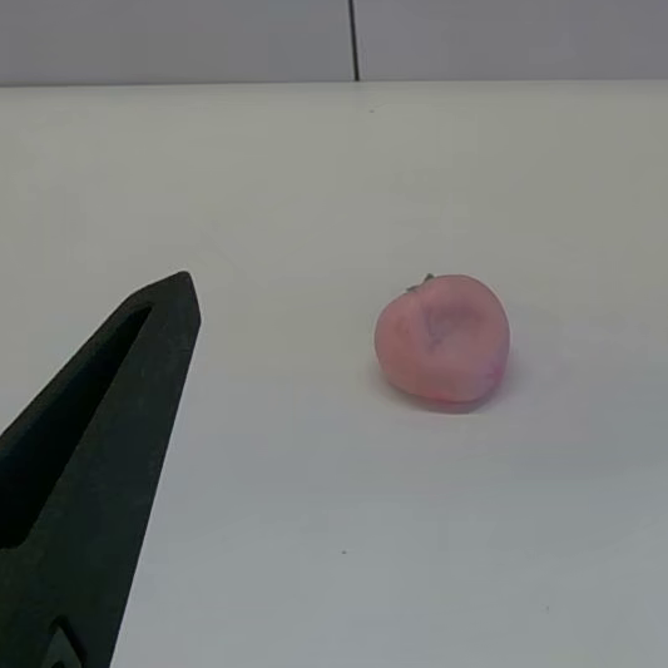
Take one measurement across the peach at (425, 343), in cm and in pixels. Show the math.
True size ≈ 6.1 cm
Opposite edges: (374, 343), (510, 343)
Size in pixels = 510 - 374 = 136 px
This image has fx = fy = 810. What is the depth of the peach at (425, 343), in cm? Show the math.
Depth = focal length · true size / size in pixels = 810 · 6.1 / 136 = 36.3 cm
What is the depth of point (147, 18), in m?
0.672
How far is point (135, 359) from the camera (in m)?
0.100
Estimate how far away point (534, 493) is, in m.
0.334
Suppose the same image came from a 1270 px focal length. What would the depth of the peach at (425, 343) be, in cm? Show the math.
Depth = focal length · true size / size in pixels = 1270 · 6.1 / 136 = 57.0 cm
